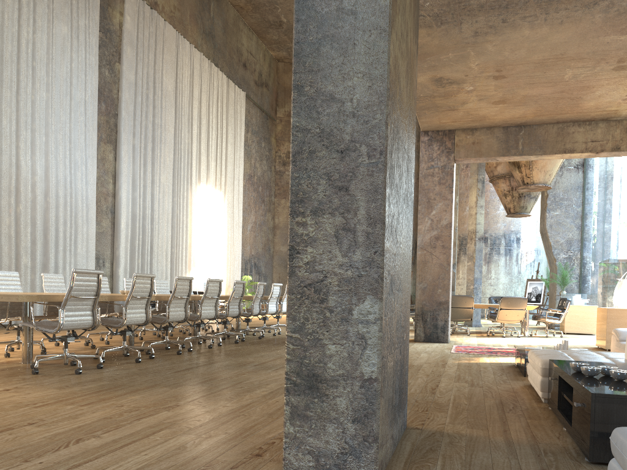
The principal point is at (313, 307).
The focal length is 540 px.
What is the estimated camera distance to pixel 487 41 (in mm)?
6326

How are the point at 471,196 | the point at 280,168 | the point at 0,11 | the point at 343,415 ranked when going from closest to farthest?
the point at 343,415 < the point at 0,11 < the point at 471,196 < the point at 280,168

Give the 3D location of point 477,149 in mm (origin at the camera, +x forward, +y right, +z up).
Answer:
(9549, 2918, 2818)

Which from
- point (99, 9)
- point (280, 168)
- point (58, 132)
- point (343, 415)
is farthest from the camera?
point (280, 168)

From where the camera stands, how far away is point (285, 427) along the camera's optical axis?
8.17 feet

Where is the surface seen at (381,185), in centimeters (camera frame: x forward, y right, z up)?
(235, 30, 53)

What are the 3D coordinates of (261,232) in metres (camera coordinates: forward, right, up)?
(23.66, -2.30, 3.32)

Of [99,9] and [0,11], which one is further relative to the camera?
[99,9]

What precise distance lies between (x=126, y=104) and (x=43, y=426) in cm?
1279

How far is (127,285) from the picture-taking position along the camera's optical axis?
9098 mm

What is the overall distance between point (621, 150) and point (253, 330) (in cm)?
693

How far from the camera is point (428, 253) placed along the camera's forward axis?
9823 mm

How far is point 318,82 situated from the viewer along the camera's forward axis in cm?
242

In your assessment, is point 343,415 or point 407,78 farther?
point 407,78

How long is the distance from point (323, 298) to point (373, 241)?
13.3 inches

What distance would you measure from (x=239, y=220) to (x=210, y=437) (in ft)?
60.9

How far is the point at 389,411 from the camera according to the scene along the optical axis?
105 inches

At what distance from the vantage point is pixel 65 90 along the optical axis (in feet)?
39.2

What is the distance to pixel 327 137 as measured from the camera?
2408 millimetres

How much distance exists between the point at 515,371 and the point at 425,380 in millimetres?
1476

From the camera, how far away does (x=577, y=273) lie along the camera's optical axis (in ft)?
49.2

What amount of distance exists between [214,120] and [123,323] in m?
14.4

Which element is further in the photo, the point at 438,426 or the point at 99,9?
the point at 99,9
